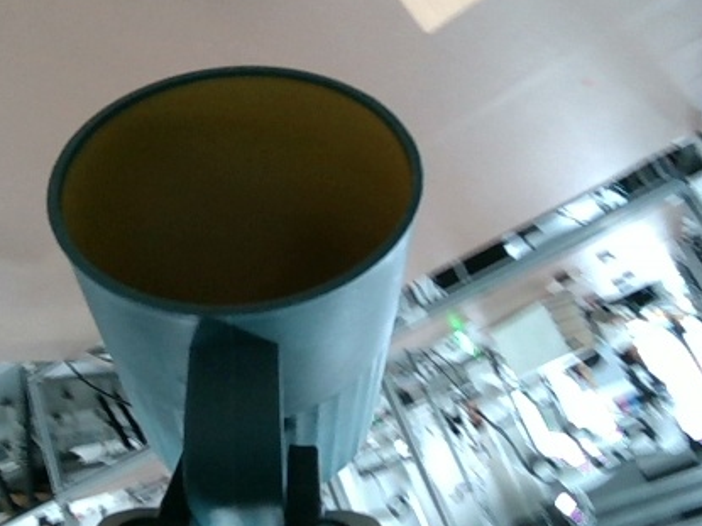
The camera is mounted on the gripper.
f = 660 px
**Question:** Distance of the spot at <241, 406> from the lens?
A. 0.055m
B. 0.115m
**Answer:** B

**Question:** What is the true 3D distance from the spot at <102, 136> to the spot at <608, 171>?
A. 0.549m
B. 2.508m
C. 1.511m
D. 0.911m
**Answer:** C

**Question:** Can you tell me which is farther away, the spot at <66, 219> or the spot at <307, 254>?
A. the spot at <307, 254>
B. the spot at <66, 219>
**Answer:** A

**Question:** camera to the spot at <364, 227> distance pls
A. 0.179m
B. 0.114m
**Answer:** A

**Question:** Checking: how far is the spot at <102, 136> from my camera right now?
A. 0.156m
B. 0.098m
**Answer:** A

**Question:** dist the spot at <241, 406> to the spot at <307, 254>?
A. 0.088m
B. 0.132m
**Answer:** A

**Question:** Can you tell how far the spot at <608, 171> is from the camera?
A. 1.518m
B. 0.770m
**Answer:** A

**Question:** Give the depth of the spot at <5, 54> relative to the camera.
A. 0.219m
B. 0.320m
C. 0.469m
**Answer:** C

